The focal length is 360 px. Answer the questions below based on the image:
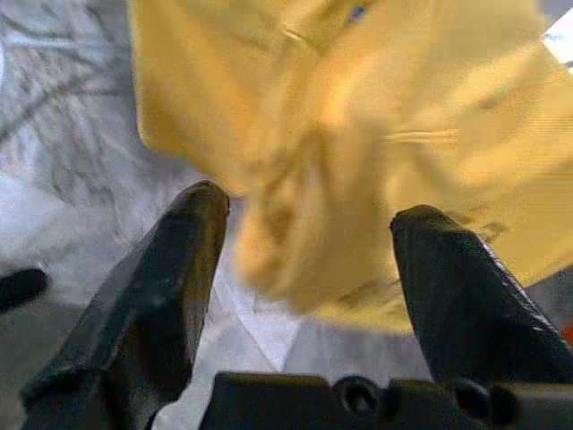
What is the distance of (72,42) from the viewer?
955mm

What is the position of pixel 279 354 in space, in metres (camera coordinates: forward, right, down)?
(0.793, -0.013, 0.311)

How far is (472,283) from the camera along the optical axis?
0.213 feet

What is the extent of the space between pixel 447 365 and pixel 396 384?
0.81 inches

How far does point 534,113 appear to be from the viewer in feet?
0.513

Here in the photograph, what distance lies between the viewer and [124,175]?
849 mm

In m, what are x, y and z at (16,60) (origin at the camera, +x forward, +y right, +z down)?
(0.877, -0.648, -0.365)

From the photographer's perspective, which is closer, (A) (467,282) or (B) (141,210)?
(A) (467,282)

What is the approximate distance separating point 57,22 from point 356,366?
1163 millimetres

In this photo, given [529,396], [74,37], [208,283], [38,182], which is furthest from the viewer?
[74,37]

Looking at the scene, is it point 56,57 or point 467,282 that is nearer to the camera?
point 467,282

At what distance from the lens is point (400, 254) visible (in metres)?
0.096

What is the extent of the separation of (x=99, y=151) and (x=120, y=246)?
24.2cm

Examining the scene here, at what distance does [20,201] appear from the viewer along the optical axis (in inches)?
29.48

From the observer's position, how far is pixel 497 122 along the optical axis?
0.502ft

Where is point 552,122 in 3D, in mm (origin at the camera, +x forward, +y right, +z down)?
(159, 118, -39)

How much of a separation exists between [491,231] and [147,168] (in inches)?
32.52

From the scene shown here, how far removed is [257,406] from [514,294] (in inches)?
1.85

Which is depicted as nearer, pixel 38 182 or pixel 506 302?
pixel 506 302

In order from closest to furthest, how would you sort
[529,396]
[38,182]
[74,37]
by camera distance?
[529,396] < [38,182] < [74,37]

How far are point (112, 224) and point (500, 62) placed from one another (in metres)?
0.802

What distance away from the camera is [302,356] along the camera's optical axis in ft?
2.651

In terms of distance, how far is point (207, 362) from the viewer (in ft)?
2.418
